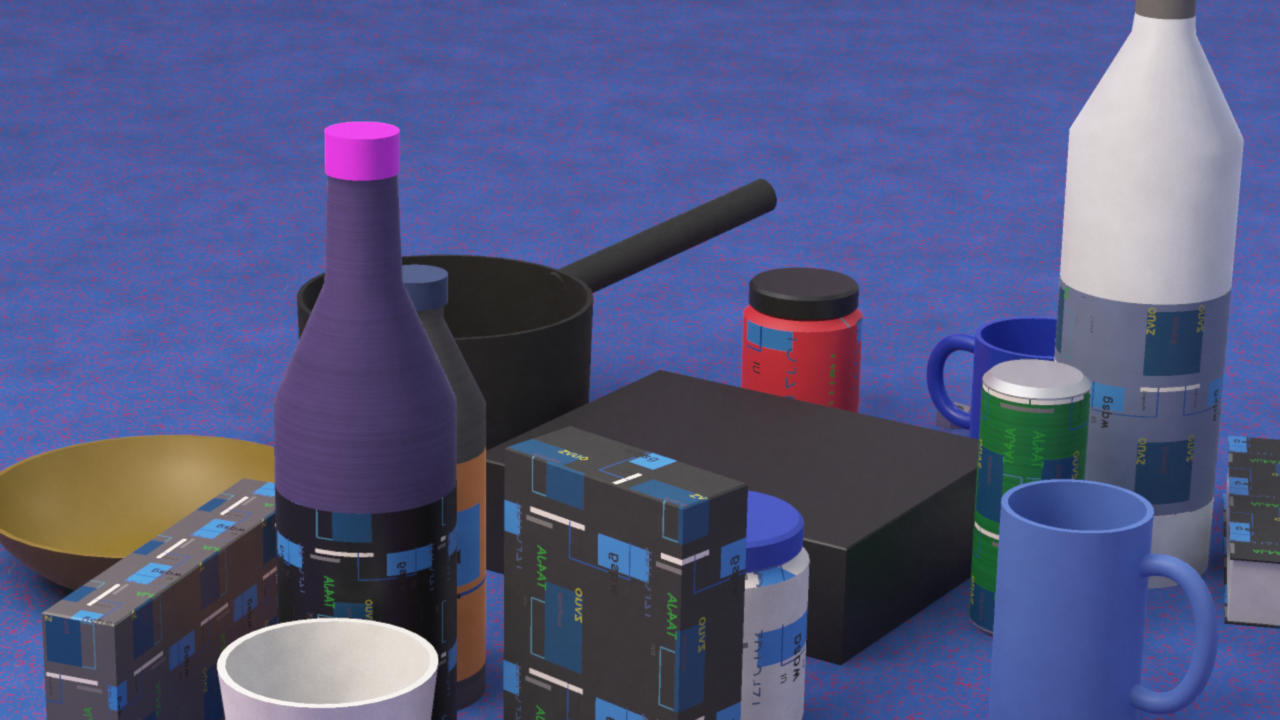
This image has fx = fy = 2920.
camera depth of the box seen at x=166, y=616 = 4.2 ft
more distant of the bottle seen at x=368, y=428 / the jar seen at x=803, y=337 = the jar
measured depth of the spot at x=1077, y=316 = 4.9 ft
foreground pick, the spot at x=200, y=699 vs the spot at x=44, y=18 = the spot at x=200, y=699
depth to the spot at x=507, y=549 = 3.9 ft
the spot at x=1033, y=45 compared to the spot at x=75, y=451, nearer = the spot at x=75, y=451
d(the box seen at x=166, y=616, the bottle seen at x=368, y=428) = 0.5 ft
the spot at x=472, y=33 camera distance = 9.4 ft
